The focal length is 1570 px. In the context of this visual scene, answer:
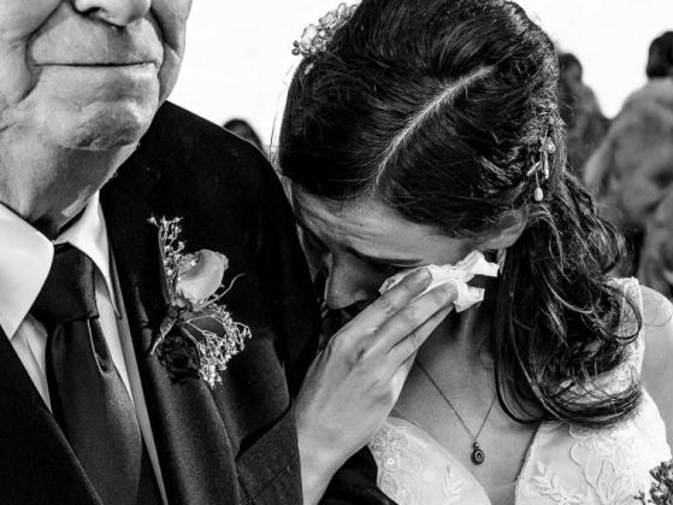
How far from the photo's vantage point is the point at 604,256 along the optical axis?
264 cm

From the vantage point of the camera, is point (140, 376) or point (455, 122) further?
point (455, 122)

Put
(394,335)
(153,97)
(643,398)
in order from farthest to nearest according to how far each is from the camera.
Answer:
1. (643,398)
2. (394,335)
3. (153,97)

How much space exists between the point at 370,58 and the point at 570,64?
7.32 meters

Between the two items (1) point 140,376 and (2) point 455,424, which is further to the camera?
(2) point 455,424

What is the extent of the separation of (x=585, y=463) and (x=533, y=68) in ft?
2.16

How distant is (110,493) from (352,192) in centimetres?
81

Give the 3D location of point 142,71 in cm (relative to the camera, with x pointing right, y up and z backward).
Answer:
(-21, 19, -168)

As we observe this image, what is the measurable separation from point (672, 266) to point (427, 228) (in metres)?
2.81

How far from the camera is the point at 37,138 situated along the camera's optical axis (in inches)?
64.8

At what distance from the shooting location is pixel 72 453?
1.66 meters

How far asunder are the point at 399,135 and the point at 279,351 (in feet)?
1.42

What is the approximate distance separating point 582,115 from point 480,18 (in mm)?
5947

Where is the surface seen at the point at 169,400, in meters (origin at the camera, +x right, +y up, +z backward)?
(-0.20, -0.18, -1.85)

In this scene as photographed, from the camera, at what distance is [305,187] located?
244 centimetres

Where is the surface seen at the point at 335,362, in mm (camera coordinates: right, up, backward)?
(-2, -157, -2246)

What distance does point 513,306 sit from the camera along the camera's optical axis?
261cm

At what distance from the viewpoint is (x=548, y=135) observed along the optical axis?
2.51 m

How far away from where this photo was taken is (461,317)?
2.71 metres

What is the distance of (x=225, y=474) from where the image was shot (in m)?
1.86

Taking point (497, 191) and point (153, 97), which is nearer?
point (153, 97)

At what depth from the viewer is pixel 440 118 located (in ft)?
7.89

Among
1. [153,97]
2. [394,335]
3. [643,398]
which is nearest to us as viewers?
[153,97]
